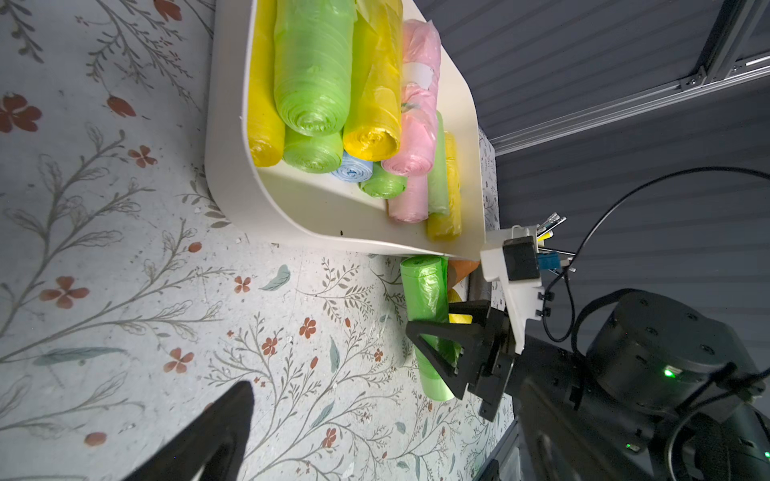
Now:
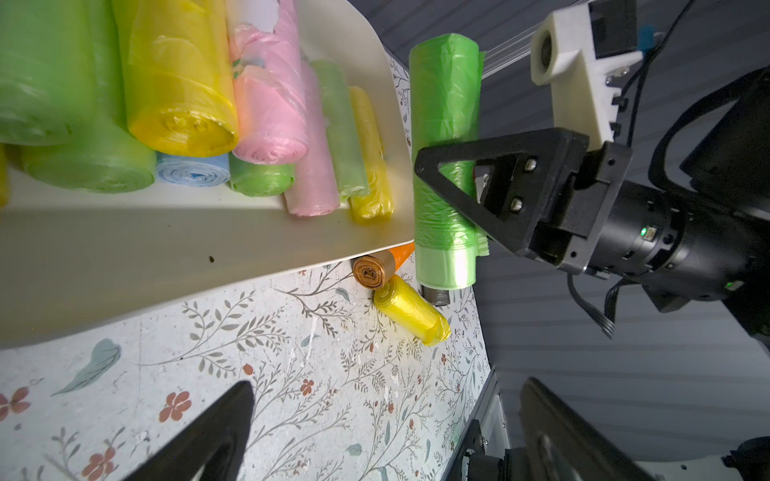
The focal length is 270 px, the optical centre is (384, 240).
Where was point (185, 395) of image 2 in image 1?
[314, 322]
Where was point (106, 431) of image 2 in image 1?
[275, 325]
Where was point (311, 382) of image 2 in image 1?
[381, 353]
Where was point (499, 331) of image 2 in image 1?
hidden
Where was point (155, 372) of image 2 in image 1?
[302, 298]
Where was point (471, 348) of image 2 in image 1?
hidden
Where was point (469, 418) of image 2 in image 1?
[490, 456]
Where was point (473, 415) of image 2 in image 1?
[494, 455]
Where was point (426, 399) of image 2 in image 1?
[457, 416]
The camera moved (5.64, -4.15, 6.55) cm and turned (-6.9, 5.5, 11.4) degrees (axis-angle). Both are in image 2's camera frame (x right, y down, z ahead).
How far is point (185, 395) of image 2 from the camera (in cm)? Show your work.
Same point in image 1: (314, 322)
Lens distortion: small, but non-square pixels can throw off triangulation
Depth by eye: about 17.6 cm
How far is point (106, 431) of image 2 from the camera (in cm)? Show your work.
Same point in image 1: (275, 325)
Lens distortion: small, but non-square pixels can throw off triangulation
Depth by eye: about 14.5 cm
